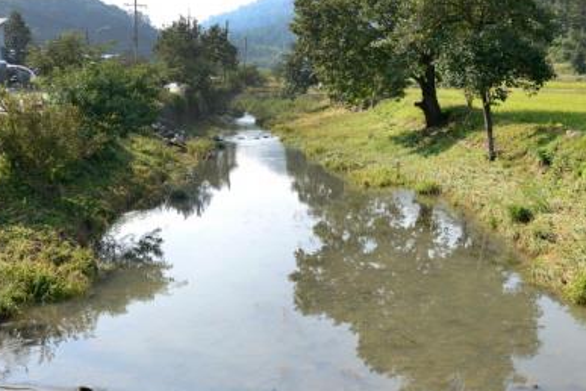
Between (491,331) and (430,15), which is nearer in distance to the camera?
(491,331)

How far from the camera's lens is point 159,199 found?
28443 mm

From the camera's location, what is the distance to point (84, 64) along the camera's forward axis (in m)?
32.3

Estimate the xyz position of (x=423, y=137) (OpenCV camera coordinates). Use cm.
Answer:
(672, -301, 3585)

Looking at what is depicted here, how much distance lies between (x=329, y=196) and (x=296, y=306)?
44.9ft

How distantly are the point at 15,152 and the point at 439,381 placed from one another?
1508 centimetres

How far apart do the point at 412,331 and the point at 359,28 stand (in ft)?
84.1

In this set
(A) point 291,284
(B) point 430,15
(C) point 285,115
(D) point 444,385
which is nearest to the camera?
(D) point 444,385

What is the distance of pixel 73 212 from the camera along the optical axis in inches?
822

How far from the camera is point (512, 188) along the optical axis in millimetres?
22798

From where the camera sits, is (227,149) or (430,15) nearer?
(430,15)

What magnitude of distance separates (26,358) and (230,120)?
5639 cm

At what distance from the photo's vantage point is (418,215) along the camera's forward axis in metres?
23.7

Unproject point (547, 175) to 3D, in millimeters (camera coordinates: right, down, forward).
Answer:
(8243, -664, 22255)

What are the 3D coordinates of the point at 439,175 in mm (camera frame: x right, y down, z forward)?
(5971, -832, 28201)

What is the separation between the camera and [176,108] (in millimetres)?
54040

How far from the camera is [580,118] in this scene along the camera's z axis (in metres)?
28.4

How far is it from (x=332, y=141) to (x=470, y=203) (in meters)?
21.1

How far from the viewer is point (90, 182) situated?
2471 centimetres

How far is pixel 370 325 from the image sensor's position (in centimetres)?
1412

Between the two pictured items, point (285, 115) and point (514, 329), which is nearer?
point (514, 329)

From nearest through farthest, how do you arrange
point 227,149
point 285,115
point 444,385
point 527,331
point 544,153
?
point 444,385 < point 527,331 < point 544,153 < point 227,149 < point 285,115

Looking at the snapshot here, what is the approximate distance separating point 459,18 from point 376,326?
1738 centimetres
